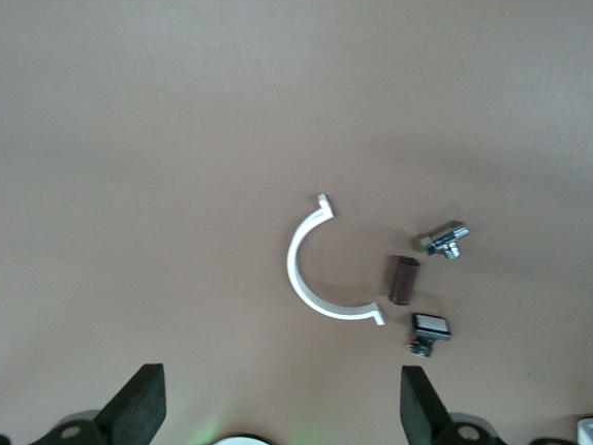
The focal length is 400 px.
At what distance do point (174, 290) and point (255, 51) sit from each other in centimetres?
35.0

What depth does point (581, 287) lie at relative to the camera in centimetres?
52.3

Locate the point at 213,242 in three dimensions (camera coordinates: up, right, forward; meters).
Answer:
(-0.028, -0.116, 0.562)

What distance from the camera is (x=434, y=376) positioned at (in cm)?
59.2

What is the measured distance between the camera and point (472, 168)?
491 millimetres

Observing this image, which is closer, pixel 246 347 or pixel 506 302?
pixel 506 302

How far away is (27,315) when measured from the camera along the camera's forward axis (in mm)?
639

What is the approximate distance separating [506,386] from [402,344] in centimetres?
17.6

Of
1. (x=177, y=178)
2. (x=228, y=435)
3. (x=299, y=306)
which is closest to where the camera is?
(x=177, y=178)

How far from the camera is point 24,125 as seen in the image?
538mm

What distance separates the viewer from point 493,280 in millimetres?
534

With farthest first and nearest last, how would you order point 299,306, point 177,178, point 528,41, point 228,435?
point 228,435 > point 299,306 > point 177,178 > point 528,41

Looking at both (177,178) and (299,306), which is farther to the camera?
(299,306)

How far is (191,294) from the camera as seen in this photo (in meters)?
0.593

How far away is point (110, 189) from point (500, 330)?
0.582m

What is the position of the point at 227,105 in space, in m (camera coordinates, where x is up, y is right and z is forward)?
(0.144, -0.085, 0.501)

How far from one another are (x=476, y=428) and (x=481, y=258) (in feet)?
1.537

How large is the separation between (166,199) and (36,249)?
0.738 feet

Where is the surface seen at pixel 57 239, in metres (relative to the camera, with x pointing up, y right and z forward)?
(-0.024, -0.348, 0.588)

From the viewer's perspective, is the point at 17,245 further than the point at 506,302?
Yes

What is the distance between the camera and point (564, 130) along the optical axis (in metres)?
0.465

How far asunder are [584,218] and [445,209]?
0.571 ft

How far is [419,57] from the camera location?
45.9 cm
